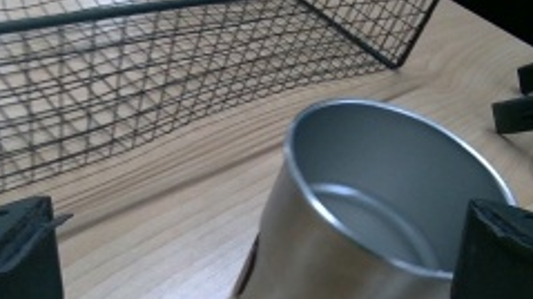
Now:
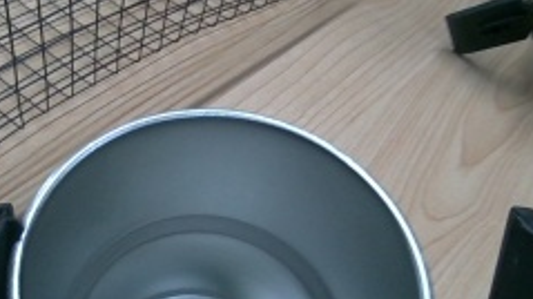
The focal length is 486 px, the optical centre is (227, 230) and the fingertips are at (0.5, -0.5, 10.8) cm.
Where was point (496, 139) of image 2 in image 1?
[531, 197]
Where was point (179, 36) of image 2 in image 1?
[290, 86]
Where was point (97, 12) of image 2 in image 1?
[227, 60]
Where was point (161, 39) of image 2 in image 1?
[274, 86]
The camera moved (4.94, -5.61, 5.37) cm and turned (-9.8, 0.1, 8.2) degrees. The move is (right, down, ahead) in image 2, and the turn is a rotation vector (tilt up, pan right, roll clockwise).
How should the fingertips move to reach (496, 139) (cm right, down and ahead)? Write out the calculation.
Match in image 1: (531, 197)
Lens distortion: small
Without the rotation = (531, 197) rotated by (9.8, -0.1, -8.2) degrees = (526, 67)
Parallax in y = 67 − 139 = -72 px
Pixels from centre = 67 − 230 = -163 px
Depth = (focal length × move down − pixels from centre × move ahead) / parallax = (486 × (-5.61) − (-163) × 5.37) / (-72) = (-2726.46 − (-875.31)) / (-72) = -1851.15 / (-72) = 25.7 cm
Right of the camera = (x − centre x) × depth / focal length = (496 − 227) × 25.7 / 486 = 14.2 cm
Down from the camera = (y − centre y) × depth / focal length = (139 − 230) × 25.7 / 486 = -4.8 cm
From the fingertips = (right, down, depth) − fingertips = (14.2, -4.8, 25.7) − (0.5, -0.5, 10.8) = (13.7, -4.3, 14.9) cm
Between the fingers? no
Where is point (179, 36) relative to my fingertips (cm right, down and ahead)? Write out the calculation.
Match in image 1: (290, 86)
Lens distortion: small
Without the rotation = (290, 86) rotated by (9.8, -0.1, -8.2) degrees = (265, -18)
Parallax in x = 265 − 179 = 86 px
Pixels from centre = 265 − 227 = 38 px
Depth = (focal length × move right − pixels from centre × move ahead) / parallax = (486 × 4.94 − 38 × 5.37) / 86 = (2400.84 − 204.06) / 86 = 2196.78 / 86 = 25.5 cm
Right of the camera = (x − centre x) × depth / focal length = (179 − 227) × 25.5 / 486 = -2.5 cm
Down from the camera = (y − centre y) × depth / focal length = (36 − 230) × 25.5 / 486 = -10.2 cm
From the fingertips = (right, down, depth) − fingertips = (-2.5, -10.2, 25.5) − (0.5, -0.5, 10.8) = (-3.0, -9.7, 14.7) cm
Between the fingers? no
